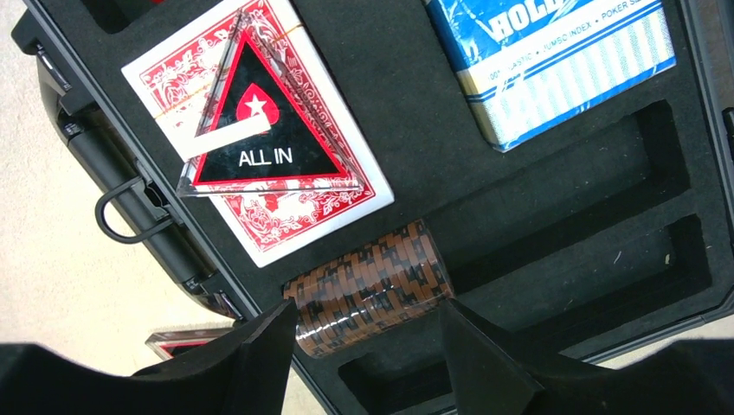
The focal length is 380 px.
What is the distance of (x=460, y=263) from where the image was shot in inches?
7.31

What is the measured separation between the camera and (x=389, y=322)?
0.155 metres

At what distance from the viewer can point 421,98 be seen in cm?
14.0

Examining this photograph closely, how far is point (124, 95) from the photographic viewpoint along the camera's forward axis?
0.464ft

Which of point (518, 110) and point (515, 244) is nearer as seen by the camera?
point (518, 110)

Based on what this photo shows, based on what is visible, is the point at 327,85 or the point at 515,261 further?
the point at 515,261

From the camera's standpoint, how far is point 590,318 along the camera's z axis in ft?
0.608

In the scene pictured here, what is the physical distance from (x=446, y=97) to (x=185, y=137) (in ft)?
0.324

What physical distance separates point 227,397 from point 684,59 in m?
0.179

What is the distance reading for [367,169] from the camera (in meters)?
0.143

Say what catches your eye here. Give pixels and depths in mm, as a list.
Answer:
- chips [372, 281]: 149 mm
- case [554, 199]: 174 mm

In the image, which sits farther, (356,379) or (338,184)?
(356,379)

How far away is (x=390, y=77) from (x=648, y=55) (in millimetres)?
88

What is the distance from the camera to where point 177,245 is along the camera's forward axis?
0.199 metres

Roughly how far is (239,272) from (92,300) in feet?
0.463

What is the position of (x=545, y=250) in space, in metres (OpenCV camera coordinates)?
(0.075, 0.017, 0.164)

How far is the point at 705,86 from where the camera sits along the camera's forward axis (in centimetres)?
13.7

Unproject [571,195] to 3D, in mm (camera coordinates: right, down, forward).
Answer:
(92, -8, 174)
